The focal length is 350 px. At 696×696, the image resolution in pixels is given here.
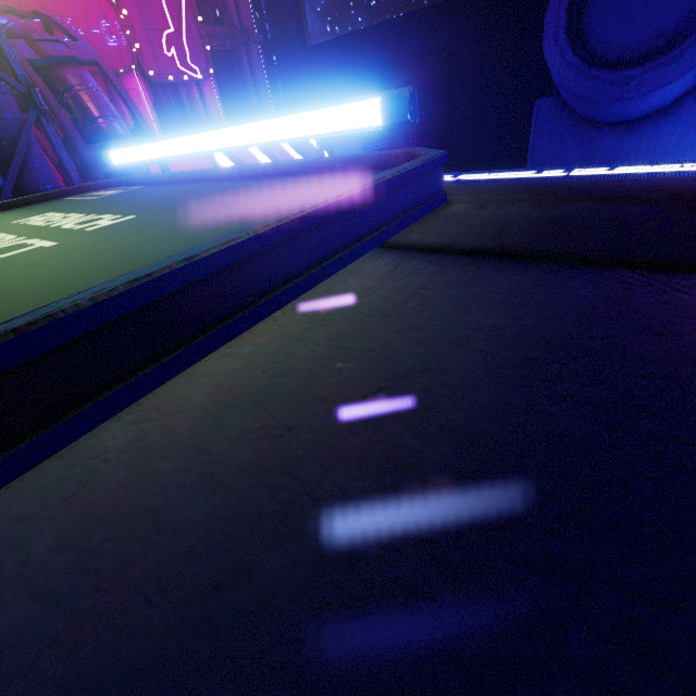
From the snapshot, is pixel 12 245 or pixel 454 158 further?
pixel 454 158

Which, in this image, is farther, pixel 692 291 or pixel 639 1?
pixel 639 1

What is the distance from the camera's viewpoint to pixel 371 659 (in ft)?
2.94

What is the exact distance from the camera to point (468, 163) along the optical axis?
4812 centimetres

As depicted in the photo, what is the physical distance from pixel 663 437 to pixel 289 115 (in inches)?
175

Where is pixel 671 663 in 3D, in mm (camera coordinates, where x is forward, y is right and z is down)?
(813, 756, 738)

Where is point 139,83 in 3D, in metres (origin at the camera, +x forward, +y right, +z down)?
(18.66, -11.16, -14.20)

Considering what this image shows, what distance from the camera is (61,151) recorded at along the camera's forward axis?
28.0 feet

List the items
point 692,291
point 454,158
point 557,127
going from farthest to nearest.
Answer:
point 454,158 → point 557,127 → point 692,291

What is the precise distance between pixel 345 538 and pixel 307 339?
1.33 meters

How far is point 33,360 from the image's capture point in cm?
106

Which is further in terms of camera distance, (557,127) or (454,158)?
(454,158)

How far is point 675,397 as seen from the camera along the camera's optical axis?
1450mm

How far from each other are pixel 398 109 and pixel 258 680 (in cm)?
394

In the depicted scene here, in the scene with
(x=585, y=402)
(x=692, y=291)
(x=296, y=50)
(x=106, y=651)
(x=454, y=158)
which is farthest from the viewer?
(x=454, y=158)

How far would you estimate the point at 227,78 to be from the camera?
77.4 feet

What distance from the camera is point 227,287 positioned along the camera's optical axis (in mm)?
1545

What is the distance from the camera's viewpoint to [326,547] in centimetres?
115

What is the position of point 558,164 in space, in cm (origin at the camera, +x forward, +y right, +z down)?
(1762, 1066, -928)

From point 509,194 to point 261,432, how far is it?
2.94 m

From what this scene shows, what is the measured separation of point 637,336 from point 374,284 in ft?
5.62

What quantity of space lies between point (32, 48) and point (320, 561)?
14155 millimetres

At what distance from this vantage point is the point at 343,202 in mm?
1984
